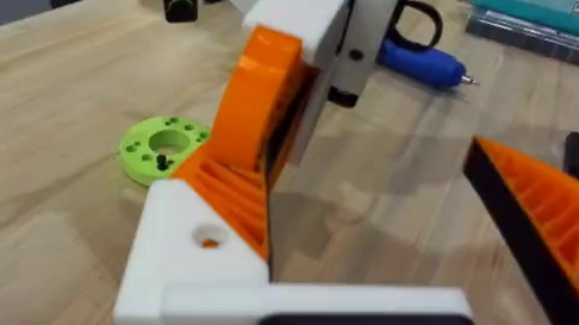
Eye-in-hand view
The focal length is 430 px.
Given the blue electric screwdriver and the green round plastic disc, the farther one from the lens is the blue electric screwdriver.
